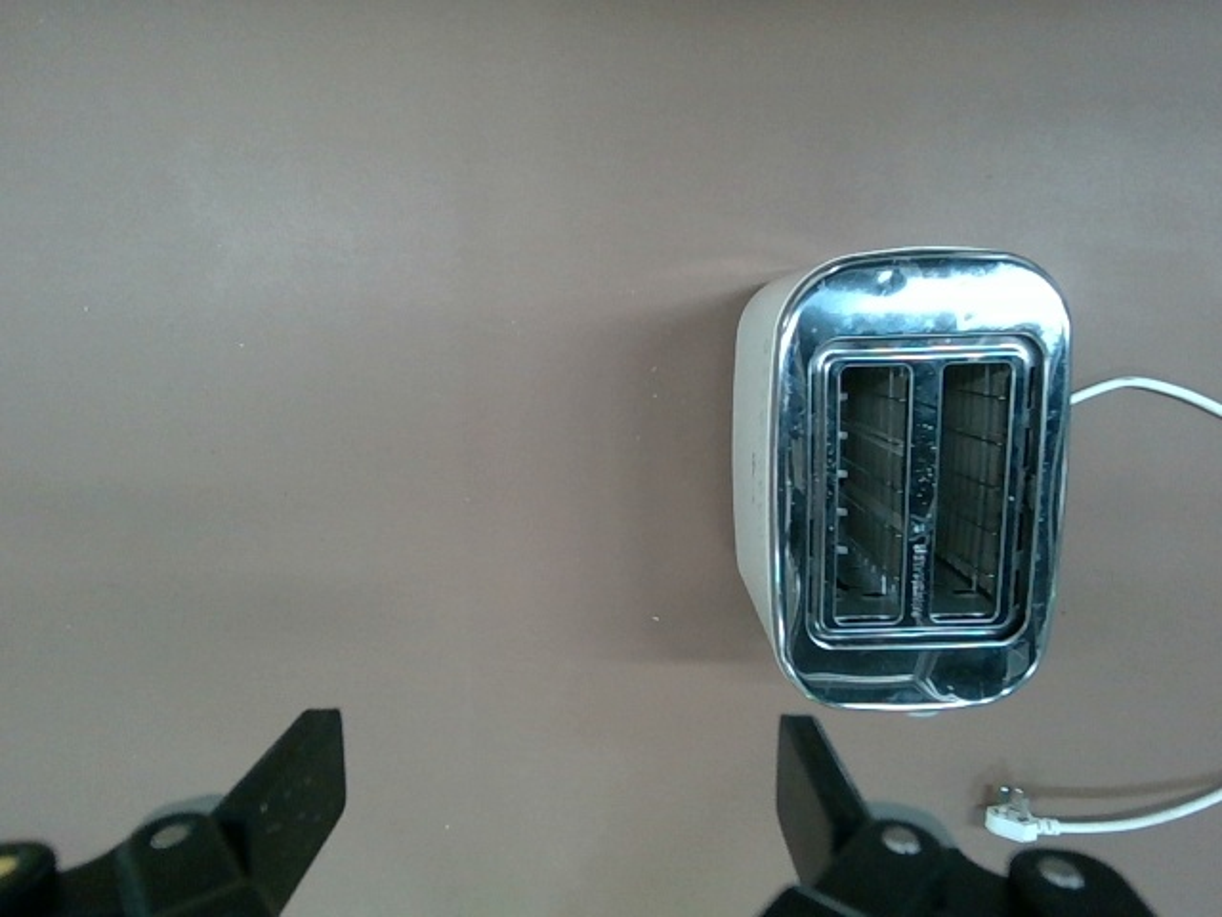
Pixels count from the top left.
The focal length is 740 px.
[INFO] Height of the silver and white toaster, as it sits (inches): 7.3
